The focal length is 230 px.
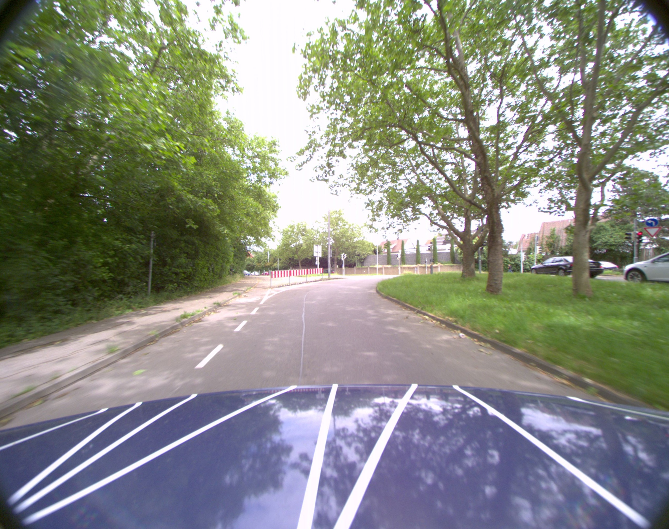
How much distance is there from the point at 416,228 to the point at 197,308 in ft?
62.4

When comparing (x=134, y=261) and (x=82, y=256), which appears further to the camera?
(x=134, y=261)

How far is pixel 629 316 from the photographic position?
5.31m

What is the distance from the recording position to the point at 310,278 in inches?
1154

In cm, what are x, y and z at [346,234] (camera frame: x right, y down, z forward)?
(191, -568, 4142)

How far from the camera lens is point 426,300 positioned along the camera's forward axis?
27.3ft

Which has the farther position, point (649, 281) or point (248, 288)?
point (248, 288)

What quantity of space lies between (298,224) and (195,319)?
149 feet

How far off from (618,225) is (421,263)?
90.2 ft

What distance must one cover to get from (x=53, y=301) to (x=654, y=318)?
13.9 metres

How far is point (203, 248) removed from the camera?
14482 millimetres

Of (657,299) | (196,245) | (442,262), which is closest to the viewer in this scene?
(657,299)

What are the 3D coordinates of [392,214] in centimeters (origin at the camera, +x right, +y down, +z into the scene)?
(304, -284, 1268)

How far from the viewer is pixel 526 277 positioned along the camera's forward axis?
547 inches

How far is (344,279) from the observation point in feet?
76.6

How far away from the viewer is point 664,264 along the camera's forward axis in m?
9.46

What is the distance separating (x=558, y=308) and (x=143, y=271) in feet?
48.2

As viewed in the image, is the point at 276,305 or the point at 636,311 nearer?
the point at 636,311

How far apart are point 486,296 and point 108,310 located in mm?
12349

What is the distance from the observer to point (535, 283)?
10.9 metres

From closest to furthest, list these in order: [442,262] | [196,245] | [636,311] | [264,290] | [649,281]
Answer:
[636,311] → [649,281] → [196,245] → [264,290] → [442,262]

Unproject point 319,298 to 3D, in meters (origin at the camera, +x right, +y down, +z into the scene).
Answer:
(-0.79, 1.50, 11.28)

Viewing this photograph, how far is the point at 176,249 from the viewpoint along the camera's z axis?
1111 centimetres
